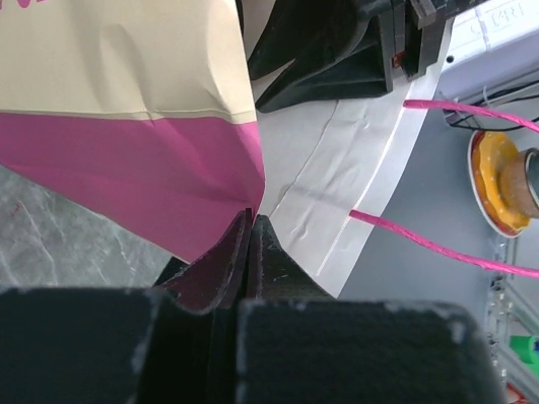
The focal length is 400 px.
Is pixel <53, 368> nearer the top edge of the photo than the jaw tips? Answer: No.
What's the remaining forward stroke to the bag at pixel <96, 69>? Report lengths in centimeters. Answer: 2.8 centimetres.
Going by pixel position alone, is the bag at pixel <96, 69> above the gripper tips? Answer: Yes.
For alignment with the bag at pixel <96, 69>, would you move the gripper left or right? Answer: Left.
